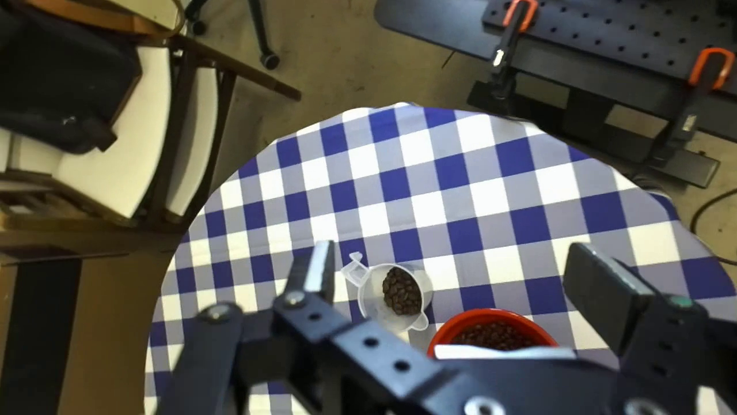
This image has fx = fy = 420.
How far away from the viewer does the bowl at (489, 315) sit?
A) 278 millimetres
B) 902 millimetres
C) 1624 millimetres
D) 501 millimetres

D

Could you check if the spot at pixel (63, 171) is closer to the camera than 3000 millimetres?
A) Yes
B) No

A

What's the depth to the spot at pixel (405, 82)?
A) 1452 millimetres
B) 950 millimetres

A

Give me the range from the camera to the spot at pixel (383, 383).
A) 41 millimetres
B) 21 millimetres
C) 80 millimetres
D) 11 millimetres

C

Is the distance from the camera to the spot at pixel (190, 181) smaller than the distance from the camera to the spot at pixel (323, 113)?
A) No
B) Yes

B

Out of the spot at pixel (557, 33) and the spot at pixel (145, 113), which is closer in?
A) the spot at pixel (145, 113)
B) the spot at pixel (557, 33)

B

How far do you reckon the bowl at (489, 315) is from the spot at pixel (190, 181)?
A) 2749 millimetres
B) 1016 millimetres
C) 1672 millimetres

B

